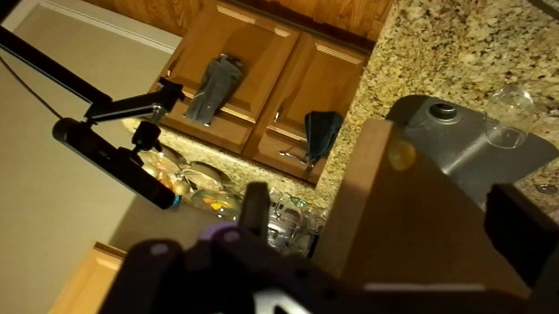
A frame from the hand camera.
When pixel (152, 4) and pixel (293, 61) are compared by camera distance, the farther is pixel (152, 4).
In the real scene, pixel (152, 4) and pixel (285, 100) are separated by 129 centimetres, point to point.
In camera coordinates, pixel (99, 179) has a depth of 242 centimetres.
